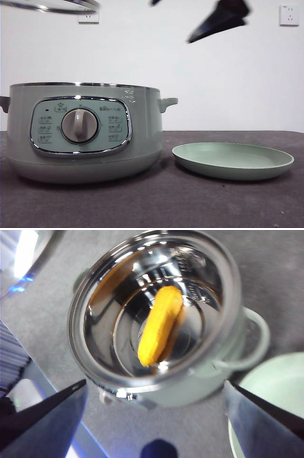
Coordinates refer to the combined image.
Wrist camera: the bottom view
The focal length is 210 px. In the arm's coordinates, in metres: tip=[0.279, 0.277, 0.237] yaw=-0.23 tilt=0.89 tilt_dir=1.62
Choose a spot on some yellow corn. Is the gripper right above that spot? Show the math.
Yellow corn: at (159, 325)
Where the gripper would land: (201, 426)
Offset right in the picture ≈ -0.037 m
Offset up in the picture ≈ 0.127 m
Picture right, in the arm's axes = (cos(yaw), sin(yaw)) = (cos(-0.23), sin(-0.23)) = (0.974, -0.228)
Picture up, in the arm's axes = (-sin(yaw), cos(yaw)) = (0.228, 0.974)
Move = offset right × picture right + offset up × picture up = -0.037 × (0.974, -0.228) + 0.127 × (0.228, 0.974) = (-0.007, 0.132) m
Target = tip + move = (0.279, 0.277) + (-0.007, 0.132) = (0.272, 0.409) m
Distance to move = √((-0.007)² + 0.132²) = 0.132 m
Lined up (within 0.02 m)? 0.132 ≥ 0.02, so no
